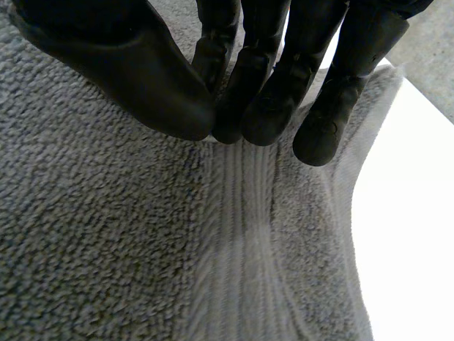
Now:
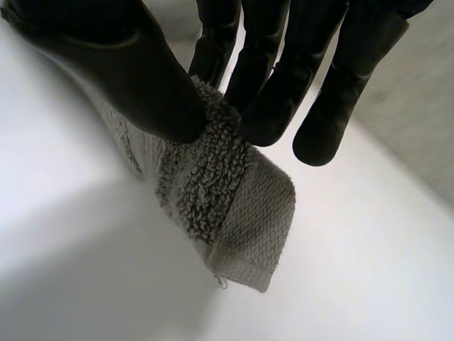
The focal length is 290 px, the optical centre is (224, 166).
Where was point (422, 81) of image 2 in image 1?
out of view
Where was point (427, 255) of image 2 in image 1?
out of view
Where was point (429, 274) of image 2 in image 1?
out of view
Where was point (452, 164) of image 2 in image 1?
out of view
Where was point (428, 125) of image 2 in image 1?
out of view
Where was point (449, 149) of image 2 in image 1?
out of view
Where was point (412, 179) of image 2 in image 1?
out of view
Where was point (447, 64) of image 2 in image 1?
out of view
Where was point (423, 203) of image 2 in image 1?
out of view
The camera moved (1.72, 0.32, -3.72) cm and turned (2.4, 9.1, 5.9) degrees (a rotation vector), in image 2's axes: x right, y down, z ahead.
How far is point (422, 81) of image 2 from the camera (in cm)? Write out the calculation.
Same point in image 1: out of view, so can't triangulate
Depth ≈ 53.1 cm
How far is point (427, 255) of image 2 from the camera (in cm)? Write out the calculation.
Same point in image 1: out of view, so can't triangulate
Depth ≈ 32.0 cm
